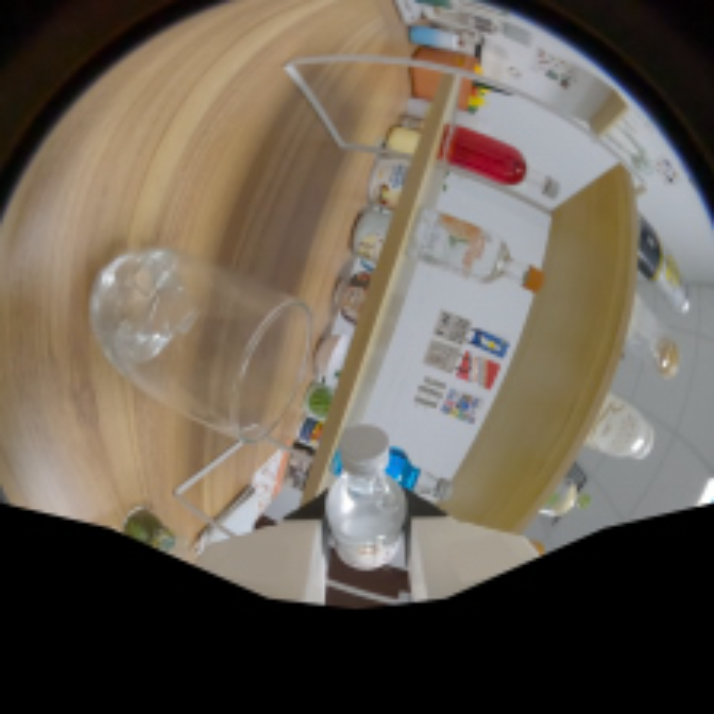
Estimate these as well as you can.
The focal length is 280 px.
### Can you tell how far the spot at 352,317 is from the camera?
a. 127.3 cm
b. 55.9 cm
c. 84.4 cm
b

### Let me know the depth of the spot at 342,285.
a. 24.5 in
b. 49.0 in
a

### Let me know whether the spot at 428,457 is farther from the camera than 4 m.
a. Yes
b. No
b

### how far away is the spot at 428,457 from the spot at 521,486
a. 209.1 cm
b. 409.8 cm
a

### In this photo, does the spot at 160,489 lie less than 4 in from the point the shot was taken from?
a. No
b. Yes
a

